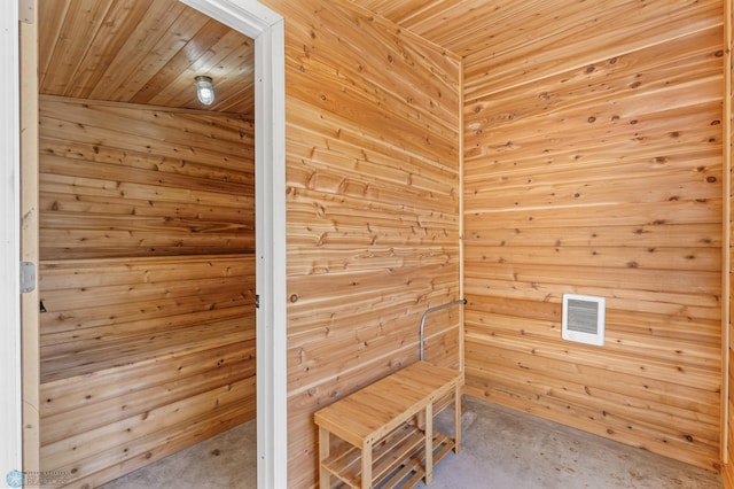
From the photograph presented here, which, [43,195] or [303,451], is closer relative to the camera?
[303,451]

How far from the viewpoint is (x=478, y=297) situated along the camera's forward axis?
2631mm

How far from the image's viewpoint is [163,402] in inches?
77.1

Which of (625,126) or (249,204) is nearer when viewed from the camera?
(625,126)

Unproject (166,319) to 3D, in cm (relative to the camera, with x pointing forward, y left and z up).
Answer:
(249, 147, -55)

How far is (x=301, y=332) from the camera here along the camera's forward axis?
1.54 meters

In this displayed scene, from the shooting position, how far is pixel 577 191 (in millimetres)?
2188

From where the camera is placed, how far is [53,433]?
63.5 inches

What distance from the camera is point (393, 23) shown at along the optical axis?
203 cm

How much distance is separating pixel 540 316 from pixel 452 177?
1174 mm

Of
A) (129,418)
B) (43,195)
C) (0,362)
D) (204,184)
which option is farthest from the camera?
(204,184)

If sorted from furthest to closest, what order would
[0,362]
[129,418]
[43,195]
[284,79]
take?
[43,195]
[129,418]
[284,79]
[0,362]

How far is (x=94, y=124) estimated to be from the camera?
2.34m

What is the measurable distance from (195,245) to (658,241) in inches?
127

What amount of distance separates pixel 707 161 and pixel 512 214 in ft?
3.37

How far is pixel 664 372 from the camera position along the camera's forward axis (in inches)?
76.5

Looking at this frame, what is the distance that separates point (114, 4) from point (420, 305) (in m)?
2.21

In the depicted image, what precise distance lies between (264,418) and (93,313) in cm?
155

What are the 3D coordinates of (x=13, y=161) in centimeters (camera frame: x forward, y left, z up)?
(87, 91, 21)

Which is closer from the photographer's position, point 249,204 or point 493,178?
point 493,178

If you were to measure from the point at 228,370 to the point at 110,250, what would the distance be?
1.22 meters

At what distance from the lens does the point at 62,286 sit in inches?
82.8

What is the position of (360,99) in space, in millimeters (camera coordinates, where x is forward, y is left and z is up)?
(1818, 34, 781)
